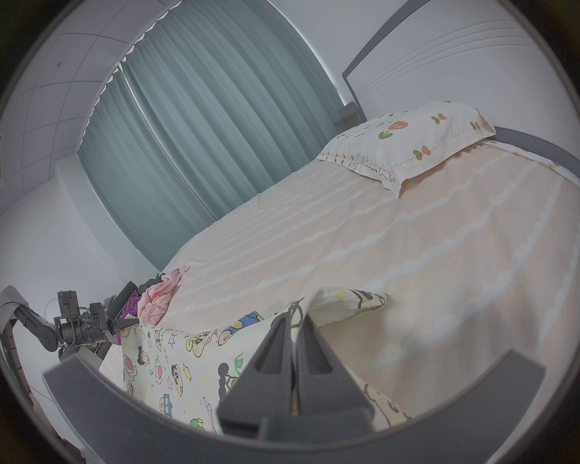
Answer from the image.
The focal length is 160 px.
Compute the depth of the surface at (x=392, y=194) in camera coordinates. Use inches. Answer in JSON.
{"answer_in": 10.3}
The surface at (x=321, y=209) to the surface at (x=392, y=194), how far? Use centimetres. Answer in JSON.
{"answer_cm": 16.8}
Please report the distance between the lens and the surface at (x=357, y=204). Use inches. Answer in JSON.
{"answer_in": 12.1}
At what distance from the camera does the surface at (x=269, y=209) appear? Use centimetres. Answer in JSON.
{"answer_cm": 64.3}
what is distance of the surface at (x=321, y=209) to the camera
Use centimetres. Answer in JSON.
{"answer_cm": 38.1}
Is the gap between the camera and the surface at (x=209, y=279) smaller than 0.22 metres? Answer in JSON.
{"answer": false}
